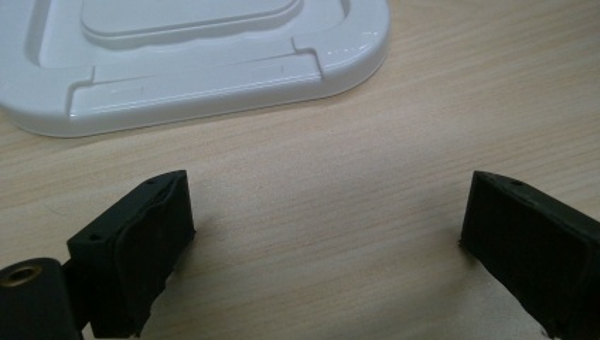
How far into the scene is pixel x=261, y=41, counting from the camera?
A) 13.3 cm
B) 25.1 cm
A)

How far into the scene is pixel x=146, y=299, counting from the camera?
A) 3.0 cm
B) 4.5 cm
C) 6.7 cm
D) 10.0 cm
C)

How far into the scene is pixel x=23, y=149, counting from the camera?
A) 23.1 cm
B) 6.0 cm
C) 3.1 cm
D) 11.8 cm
D)

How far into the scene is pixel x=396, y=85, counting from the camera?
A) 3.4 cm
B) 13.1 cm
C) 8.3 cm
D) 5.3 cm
B)

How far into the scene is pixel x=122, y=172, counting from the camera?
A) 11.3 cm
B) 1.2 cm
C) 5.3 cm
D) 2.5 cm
A)

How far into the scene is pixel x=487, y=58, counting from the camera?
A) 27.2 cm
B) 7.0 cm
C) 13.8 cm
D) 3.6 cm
C)

